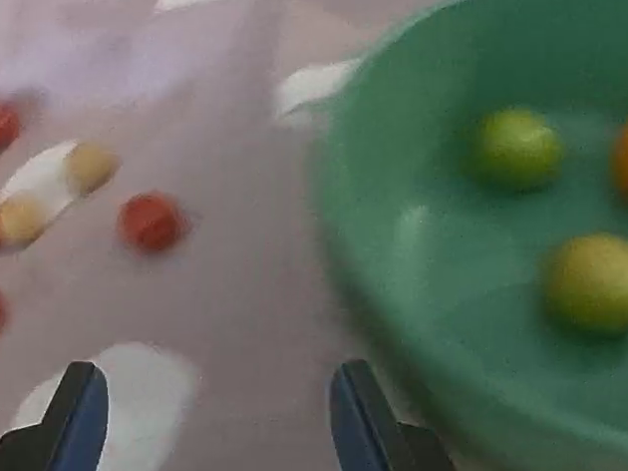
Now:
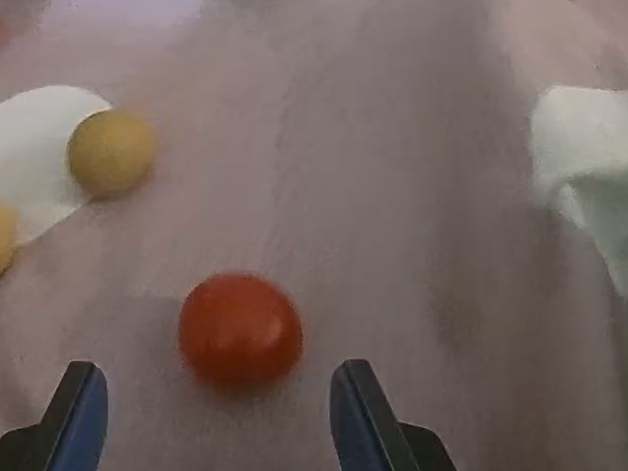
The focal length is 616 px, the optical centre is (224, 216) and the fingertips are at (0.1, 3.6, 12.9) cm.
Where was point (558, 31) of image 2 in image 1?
[317, 46]
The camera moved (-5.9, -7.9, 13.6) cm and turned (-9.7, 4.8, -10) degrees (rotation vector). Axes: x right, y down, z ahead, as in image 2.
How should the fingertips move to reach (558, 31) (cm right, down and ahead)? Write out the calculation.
Same point in image 1: (317, 46)
Lens distortion: too large to triangulate
Estimated depth ≈ 16.5 cm
Right of the camera ≈ 10.4 cm
Down from the camera ≈ -5.8 cm
From the fingertips = (right, down, depth) - fingertips = (10.4, -5.8, 16.5) - (0.1, 3.6, 12.9) = (10.3, -9.4, 3.6) cm
Between the fingers? no
